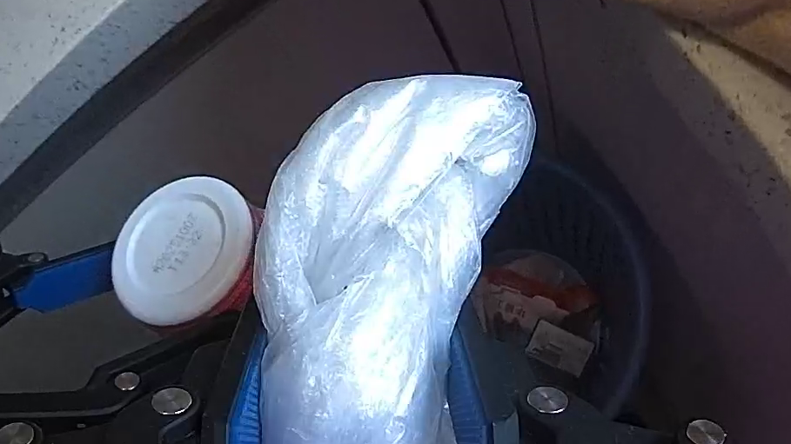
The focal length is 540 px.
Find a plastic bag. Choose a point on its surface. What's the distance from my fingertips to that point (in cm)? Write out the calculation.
Where the fingertips would meet: at (364, 309), depth ≈ 12.9 cm
Plastic bag: at (380, 208), depth ≈ 10.1 cm
Ahead = object depth - fingertip depth = 10.1 - 12.9 = -2.8 cm
Right of the fingertips ≈ 0.3 cm
Down from the fingertips ≈ -2.8 cm
Total distance = √(ahead² + right² + down²) = √((-2.8)² + 0.3² + (-2.8)²) = 4.0 cm
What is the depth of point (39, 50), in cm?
22.8
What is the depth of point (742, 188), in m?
0.12
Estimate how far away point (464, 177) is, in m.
0.10
